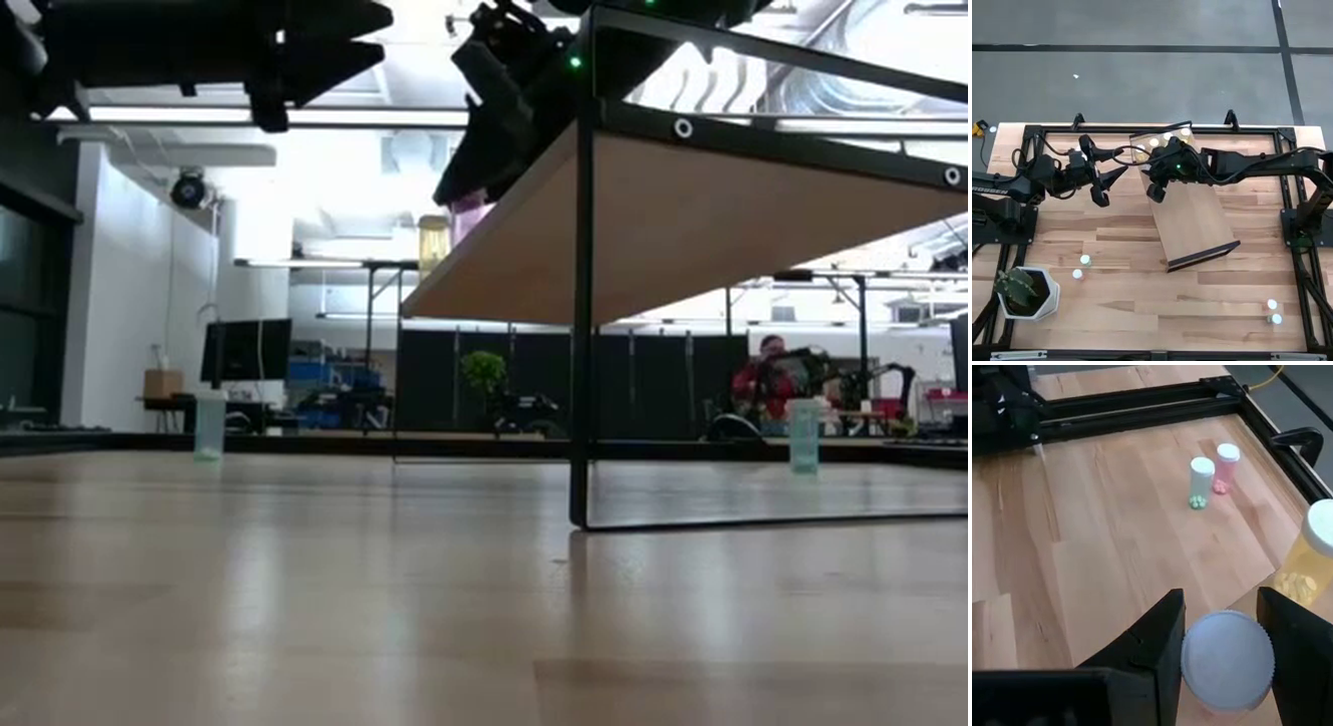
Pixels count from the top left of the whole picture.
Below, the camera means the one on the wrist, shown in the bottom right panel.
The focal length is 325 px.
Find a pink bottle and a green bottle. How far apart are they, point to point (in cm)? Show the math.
Pink bottle: pixel (1224, 468), depth ≈ 39.9 cm
Green bottle: pixel (1200, 484), depth ≈ 36.7 cm
Gap across the image ≈ 4.0 cm
Depth gap = 39.9 - 36.7 = 3.2 cm
Distance = √(gap across the image² + depth gap²) = √(4.0² + 3.2²) = 5.1 cm
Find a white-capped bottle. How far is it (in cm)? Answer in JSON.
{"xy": [1227, 658], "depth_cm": 8.7}
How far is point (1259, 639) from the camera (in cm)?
8.9
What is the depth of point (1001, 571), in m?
0.33
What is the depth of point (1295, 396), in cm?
241.1
